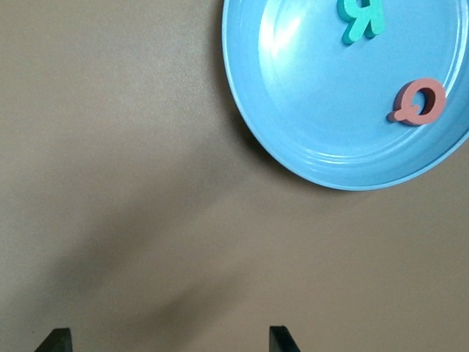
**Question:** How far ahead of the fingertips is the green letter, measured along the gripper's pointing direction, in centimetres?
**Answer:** Still 7.3 centimeters.

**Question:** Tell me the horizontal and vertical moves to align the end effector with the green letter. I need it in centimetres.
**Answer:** Slide 12.5 centimeters to the right and 17.8 centimeters up.

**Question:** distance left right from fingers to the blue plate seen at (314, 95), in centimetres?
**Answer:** Estimate: 9.5 centimeters to the right.

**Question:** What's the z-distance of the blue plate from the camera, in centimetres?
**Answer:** The blue plate sits about 23.1 centimeters away.

